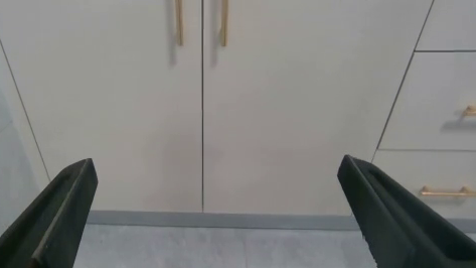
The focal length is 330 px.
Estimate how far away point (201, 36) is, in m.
0.643
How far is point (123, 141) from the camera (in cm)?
81.2
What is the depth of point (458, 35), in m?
0.619
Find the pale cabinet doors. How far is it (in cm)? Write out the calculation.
Pixel: (297, 98)
Opposite edges: (204, 106), (390, 106)
Apparent size = 390 - 204 = 186 px
True size ≈ 41.1 cm
Depth = focal length * true size / apparent size = 330 * 41.1 / 186 = 72.9 cm
